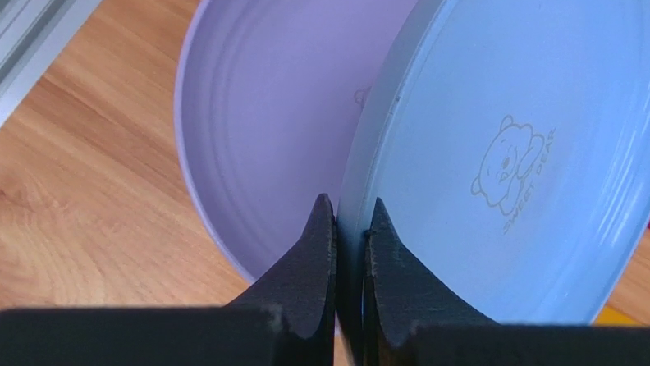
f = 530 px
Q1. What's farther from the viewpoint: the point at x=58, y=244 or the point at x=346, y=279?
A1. the point at x=58, y=244

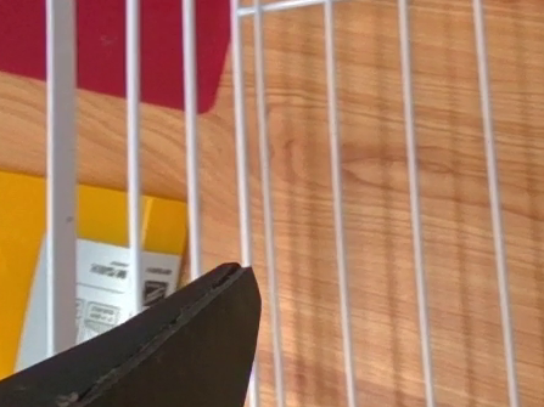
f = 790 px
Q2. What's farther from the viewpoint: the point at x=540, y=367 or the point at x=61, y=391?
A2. the point at x=540, y=367

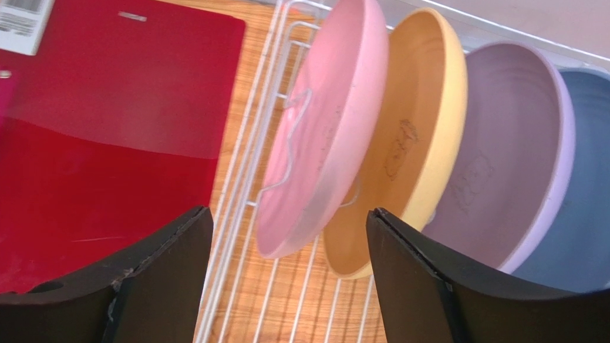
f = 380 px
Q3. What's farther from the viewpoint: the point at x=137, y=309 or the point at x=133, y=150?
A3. the point at x=133, y=150

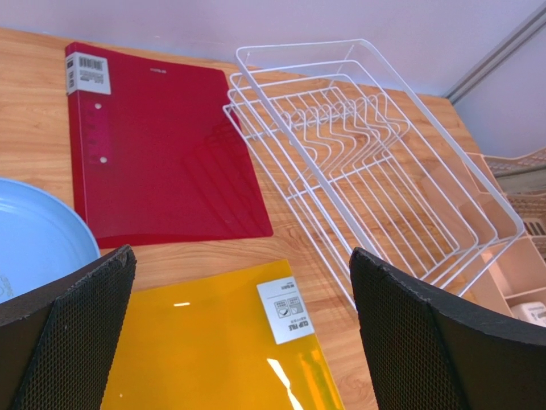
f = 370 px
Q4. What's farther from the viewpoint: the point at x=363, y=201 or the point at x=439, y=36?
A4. the point at x=439, y=36

